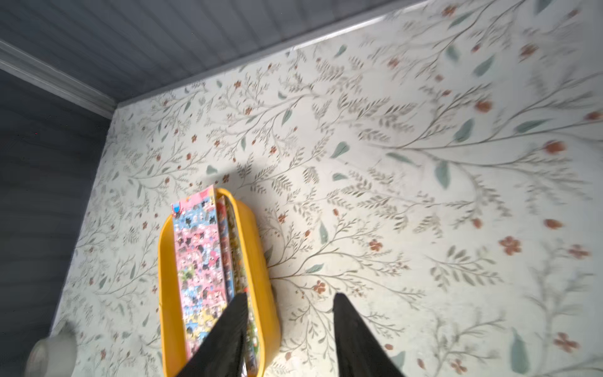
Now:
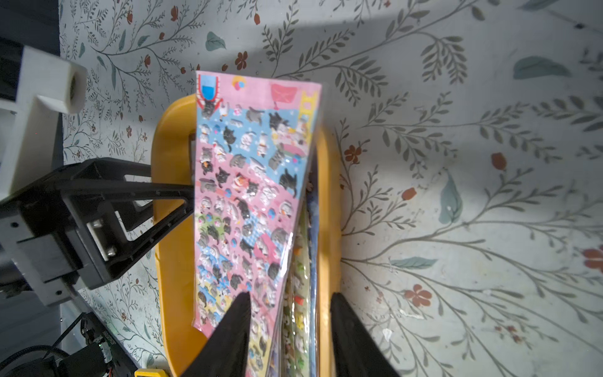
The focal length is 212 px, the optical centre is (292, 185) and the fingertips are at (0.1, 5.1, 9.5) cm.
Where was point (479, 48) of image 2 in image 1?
[321, 170]
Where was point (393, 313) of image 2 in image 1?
[310, 302]
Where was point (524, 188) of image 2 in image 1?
[345, 222]
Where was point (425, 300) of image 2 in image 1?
[323, 288]
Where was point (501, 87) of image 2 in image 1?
[330, 184]
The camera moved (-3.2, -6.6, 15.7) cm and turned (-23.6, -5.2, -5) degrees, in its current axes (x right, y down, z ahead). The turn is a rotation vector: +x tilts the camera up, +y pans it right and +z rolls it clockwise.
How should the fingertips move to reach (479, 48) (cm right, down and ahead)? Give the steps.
Same point in image 1: (321, 170)
Lens distortion: small
With the camera's turn undone = (321, 170) rotated by (23.6, 5.2, 5) degrees = (352, 77)
Parallax in x = 352 - 479 = -127 px
Pixels from centre = 352 - 292 = 60 px
Depth = (focal length * move right - pixels from centre * move ahead) / parallax = (212 * (-3.2) - 60 * 15.7) / (-127) = (-678.4 - 942) / (-127) = -1620.4 / (-127) = 12.8 cm
Right of the camera ≈ 11.4 cm
Down from the camera ≈ -7.7 cm
From the fingertips = (right, down, depth) - fingertips = (11.4, -7.7, 12.8) - (0.1, 5.1, 9.5) = (11.3, -12.8, 3.3) cm
Between the fingers? no
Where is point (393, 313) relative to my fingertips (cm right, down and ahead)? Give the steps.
Same point in image 1: (310, 302)
Lens distortion: small
With the camera's turn undone = (310, 302) rotated by (23.6, 5.2, 5) degrees = (321, 207)
Parallax in y = 207 - 313 = -106 px
Pixels from centre = 207 - 185 = 22 px
Depth = (focal length * move down - pixels from centre * move ahead) / parallax = (212 * (-6.6) - 22 * 15.7) / (-106) = (-1399.2 - 345.4) / (-106) = -1744.6 / (-106) = 16.5 cm
Right of the camera ≈ 7.9 cm
Down from the camera ≈ 9.4 cm
From the fingertips = (right, down, depth) - fingertips = (7.9, 9.4, 16.5) - (0.1, 5.1, 9.5) = (7.8, 4.3, 7.0) cm
Between the fingers? no
